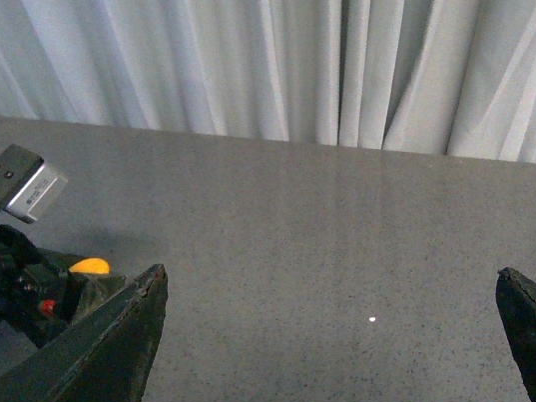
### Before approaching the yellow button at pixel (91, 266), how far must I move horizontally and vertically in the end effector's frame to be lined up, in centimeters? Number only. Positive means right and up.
[-18.1, -15.0]

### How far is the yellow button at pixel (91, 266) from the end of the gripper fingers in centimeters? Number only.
29.3

